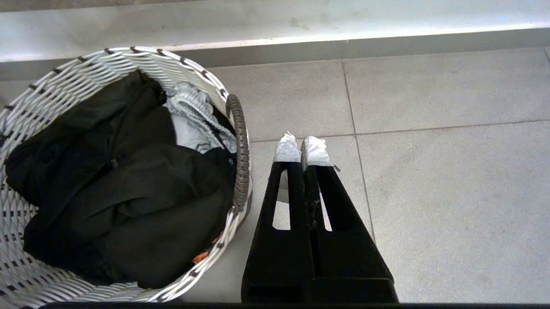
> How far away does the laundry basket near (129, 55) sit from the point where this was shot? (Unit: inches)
17.4 in
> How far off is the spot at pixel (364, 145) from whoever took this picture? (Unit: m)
0.766 m
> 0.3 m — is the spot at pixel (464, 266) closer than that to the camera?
Nope
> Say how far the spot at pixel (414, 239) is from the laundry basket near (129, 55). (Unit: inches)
28.6 in
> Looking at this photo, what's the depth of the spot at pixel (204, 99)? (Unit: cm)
48.0 cm
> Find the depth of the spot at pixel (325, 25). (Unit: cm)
77.1 cm
